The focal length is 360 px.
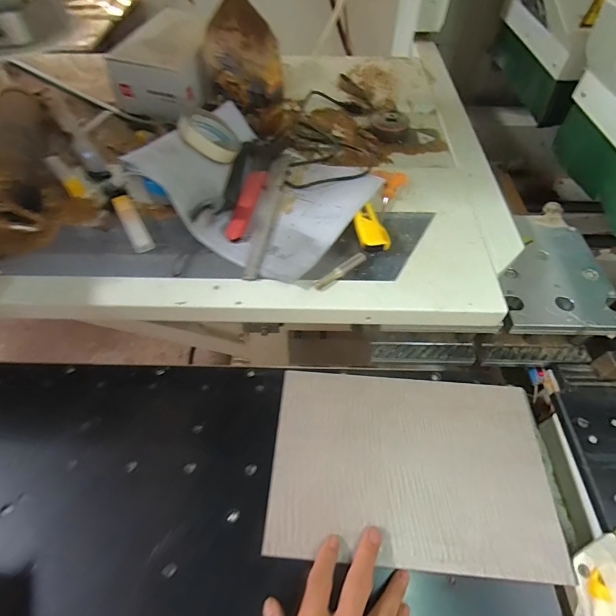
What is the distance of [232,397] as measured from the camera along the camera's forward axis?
1.549 ft

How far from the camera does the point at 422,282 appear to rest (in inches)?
16.36

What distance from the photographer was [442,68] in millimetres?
728

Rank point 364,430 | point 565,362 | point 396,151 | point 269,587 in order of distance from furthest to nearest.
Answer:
point 396,151 → point 565,362 → point 364,430 → point 269,587

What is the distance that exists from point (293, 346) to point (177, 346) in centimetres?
71.5

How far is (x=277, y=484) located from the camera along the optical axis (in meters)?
0.40

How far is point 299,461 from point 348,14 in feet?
6.73

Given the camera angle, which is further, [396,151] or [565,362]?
[396,151]

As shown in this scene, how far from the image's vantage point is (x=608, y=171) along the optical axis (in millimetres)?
509

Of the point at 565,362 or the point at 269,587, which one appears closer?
the point at 269,587

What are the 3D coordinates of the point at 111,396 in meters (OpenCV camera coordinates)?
(-0.257, 0.116, 0.476)

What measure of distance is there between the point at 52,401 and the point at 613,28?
2.795 ft

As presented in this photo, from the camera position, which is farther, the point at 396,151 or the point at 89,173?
the point at 396,151

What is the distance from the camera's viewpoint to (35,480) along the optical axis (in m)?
0.42

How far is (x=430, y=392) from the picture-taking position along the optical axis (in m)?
0.46

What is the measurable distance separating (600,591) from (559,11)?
30.22 inches

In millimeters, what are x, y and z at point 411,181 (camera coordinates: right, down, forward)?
(147, -180, 518)

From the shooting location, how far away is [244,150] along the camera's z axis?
0.53 m

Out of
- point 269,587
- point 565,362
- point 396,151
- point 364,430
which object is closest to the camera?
point 269,587

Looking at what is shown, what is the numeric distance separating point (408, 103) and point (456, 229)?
1.015 ft

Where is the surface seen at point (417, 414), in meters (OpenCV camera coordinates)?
(0.135, 0.132, 0.448)

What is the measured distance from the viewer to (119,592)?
359 millimetres

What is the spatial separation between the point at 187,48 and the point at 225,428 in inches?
24.26
